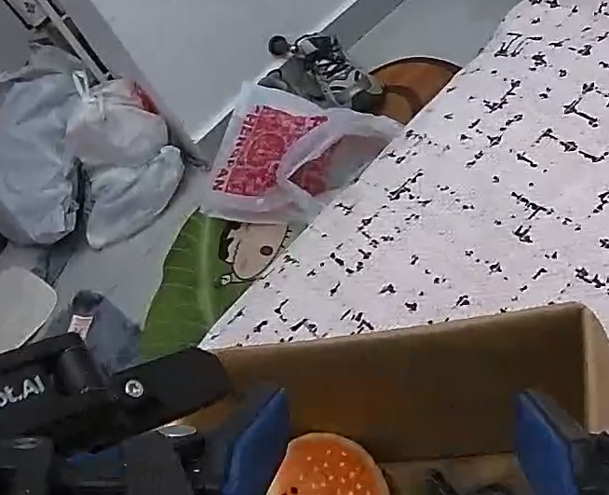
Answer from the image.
Distance of the cardboard box at (474, 374) from the lens? Round it. The depth is 9 inches.
Quick one: the spot at (525, 335) nearer the lens than the spot at (169, 18)? True or false? True.
what is distance of the spot at (363, 338) to the camera
Round it. Depth: 9 inches.
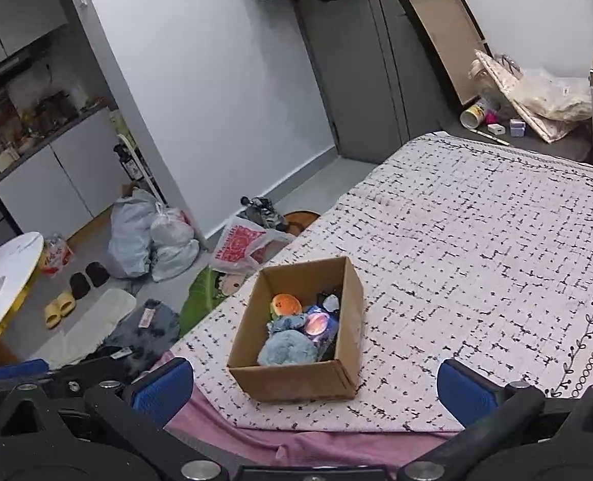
Distance of the spot at (377, 141) from the lens? Round it. The depth is 73 inches.
Quick one: the spot at (130, 255) nearer the lens than the smooth pink sheet at (339, 448)? True or false? False.
what is distance of the spot at (102, 21) to the camera
Round it. Depth: 45 inches.
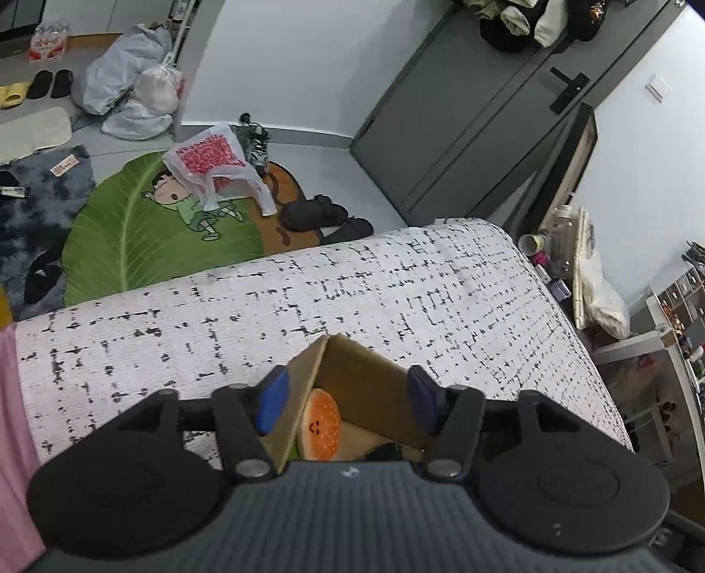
Distance of the dark wardrobe at (476, 110) from the lens? Round it. The depth is 44 inches.
Quick one: the green leaf rug at (146, 238) nearer the lens than the burger plush at (322, 426)? True or false? False.
what is distance of the spot at (271, 115) to the camera
Round it. Depth: 46 inches.
